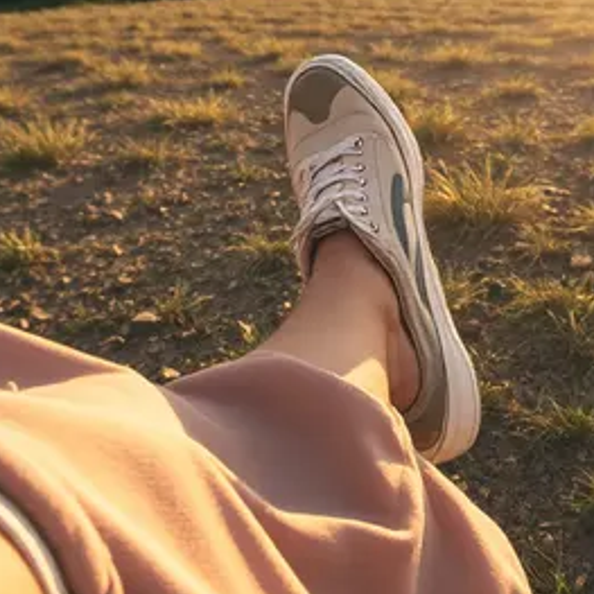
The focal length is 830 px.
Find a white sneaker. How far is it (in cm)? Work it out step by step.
Pixel: (389, 222)
Edge pixels: (312, 59), (466, 448)
Apparent size = sqrt((466 - 312)**2 + (448 - 59)**2) = 418 px
Physical size ~ 28.7 cm
Depth = focal length * physical size / apparent size = 830 * 28.7 / 418 = 57.0 cm
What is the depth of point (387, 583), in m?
0.262
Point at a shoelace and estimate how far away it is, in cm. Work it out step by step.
Pixel: (333, 188)
Edge pixels: (301, 245), (355, 138)
Apparent size = sqrt((355 - 301)**2 + (245 - 138)**2) = 120 px
Physical size ~ 8.3 cm
Depth = focal length * physical size / apparent size = 830 * 8.3 / 120 = 57.4 cm
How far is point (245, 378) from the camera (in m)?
0.319
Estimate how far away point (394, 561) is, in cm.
26.5
